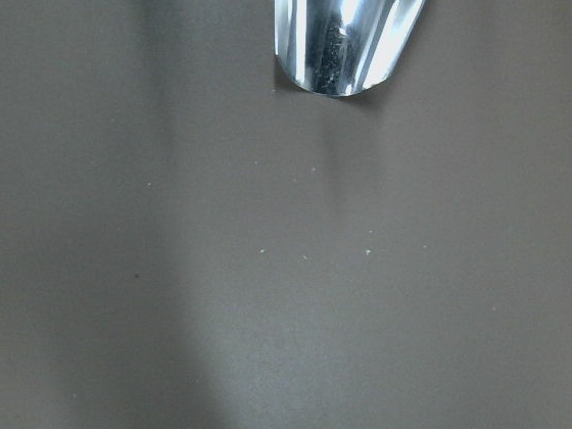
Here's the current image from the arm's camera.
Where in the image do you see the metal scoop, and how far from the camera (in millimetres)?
(352, 35), 275 millimetres
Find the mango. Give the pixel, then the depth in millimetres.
This image doesn't seem to have a mango in it.
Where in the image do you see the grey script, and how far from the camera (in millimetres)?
I can't tell, because I don't see any grey script.
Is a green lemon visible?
no
